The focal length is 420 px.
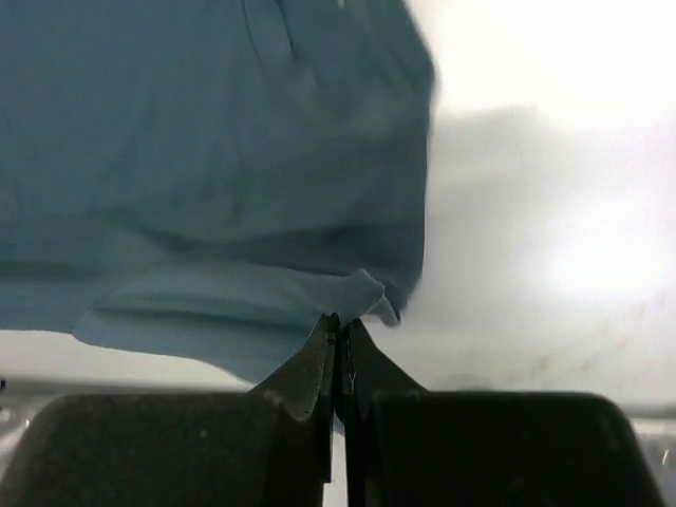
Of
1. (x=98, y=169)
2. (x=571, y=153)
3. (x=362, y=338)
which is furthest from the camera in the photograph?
(x=98, y=169)

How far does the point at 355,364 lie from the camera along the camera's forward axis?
3.70 inches

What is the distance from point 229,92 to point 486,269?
210mm

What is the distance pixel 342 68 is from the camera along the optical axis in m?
0.259

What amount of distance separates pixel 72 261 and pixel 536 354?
0.376m

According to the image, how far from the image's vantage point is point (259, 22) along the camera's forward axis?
0.264 m

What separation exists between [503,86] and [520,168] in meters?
0.049

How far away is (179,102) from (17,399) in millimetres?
471

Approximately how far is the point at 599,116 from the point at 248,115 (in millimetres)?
214

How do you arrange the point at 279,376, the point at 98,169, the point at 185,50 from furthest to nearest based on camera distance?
the point at 98,169, the point at 185,50, the point at 279,376

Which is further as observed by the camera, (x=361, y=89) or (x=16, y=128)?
(x=16, y=128)

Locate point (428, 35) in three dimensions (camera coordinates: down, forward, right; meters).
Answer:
(-0.131, 0.242, 0.050)

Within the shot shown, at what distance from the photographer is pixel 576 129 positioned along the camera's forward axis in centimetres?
23.2

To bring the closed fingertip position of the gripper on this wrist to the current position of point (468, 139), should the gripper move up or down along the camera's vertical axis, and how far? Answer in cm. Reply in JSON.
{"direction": "up", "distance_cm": 9.5}

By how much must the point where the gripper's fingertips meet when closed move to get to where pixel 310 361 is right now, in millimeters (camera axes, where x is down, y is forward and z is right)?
(1, -52, -6)

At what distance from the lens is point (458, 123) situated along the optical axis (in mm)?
251

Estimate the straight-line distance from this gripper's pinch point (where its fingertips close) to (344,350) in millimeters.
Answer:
44

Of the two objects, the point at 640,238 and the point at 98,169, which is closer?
the point at 640,238

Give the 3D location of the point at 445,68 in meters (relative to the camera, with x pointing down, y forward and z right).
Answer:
(-0.113, 0.244, 0.061)

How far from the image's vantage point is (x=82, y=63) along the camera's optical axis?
30.7 cm

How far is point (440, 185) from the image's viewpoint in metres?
0.267

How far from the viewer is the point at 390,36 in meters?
0.247

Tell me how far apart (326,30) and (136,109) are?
155 mm

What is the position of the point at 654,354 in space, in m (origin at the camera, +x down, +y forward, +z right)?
(0.060, 0.257, 0.195)

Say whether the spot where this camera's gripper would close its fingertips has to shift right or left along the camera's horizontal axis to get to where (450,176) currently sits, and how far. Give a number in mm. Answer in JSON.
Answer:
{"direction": "right", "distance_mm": 70}

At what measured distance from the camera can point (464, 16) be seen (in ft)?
0.763

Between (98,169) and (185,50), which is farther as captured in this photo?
(98,169)
